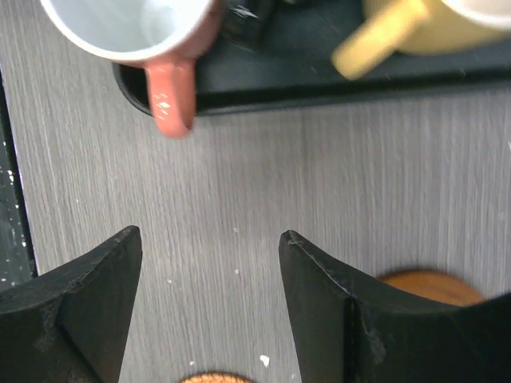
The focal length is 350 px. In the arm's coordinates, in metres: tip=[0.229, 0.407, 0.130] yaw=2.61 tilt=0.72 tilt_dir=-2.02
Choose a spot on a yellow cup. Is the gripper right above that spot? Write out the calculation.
Yellow cup: at (416, 27)
Where the gripper would land: (222, 195)
Error right in the image ≈ 0.089 m
Error up in the image ≈ 0.092 m
Image right, in the arm's axes = (cos(yaw), sin(yaw)) = (cos(2.61), sin(2.61)) = (-0.862, 0.507)
Image up, in the arm's axes = (-sin(yaw), cos(yaw)) = (-0.507, -0.862)
Move = error right × image right + error up × image up = 0.089 × (-0.862, 0.507) + 0.092 × (-0.507, -0.862) = (-0.123, -0.034) m
Goal = tip + move = (0.229, 0.407) + (-0.123, -0.034) = (0.106, 0.373) m
Distance to move = √((-0.123)² + (-0.034)²) = 0.128 m
Lined up (within 0.02 m)? 0.128 ≥ 0.02, so no
